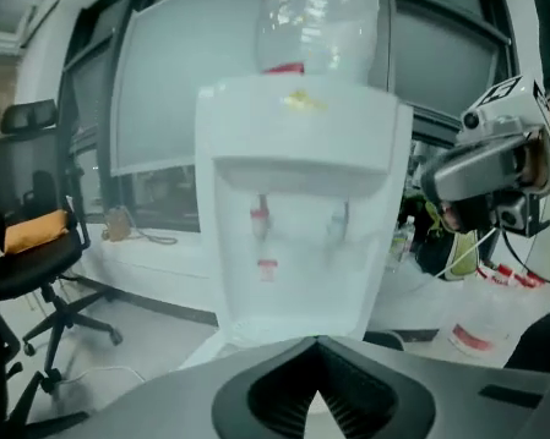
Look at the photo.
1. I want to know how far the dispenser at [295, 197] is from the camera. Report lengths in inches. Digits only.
10.5
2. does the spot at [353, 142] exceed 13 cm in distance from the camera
yes
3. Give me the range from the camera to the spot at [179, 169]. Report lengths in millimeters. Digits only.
1092
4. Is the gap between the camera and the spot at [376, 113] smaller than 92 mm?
no
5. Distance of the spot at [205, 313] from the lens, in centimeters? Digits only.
82.1
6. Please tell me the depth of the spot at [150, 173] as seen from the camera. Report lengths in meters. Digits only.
1.146
